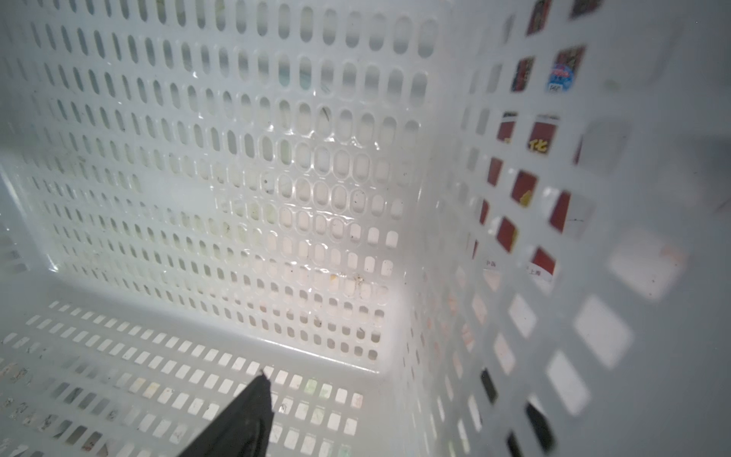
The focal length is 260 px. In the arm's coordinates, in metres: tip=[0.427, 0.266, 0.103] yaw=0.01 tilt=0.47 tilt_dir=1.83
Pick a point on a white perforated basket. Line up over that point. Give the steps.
White perforated basket: pixel (402, 203)
Spot straight below the gripper: (385, 309)
Gap right in the picture ≈ 0.012 m
Gap up in the picture ≈ 0.068 m
Picture right, in the arm's axes = (cos(yaw), sin(yaw)) = (cos(0.01), sin(0.01)) = (1.000, 0.010)
Picture up, in the arm's axes = (-sin(yaw), cos(yaw)) = (-0.010, 1.000)
Move = gap right · picture right + gap up · picture up = 0.012 · (1.000, 0.010) + 0.068 · (-0.010, 1.000) = (0.011, 0.068) m
Goal = tip + move = (0.427, 0.266) + (0.011, 0.068) = (0.438, 0.334) m
Distance to move = √(0.011² + 0.068²) = 0.069 m
Already lined up (within 0.02 m)? 0.069 ≥ 0.02, so no
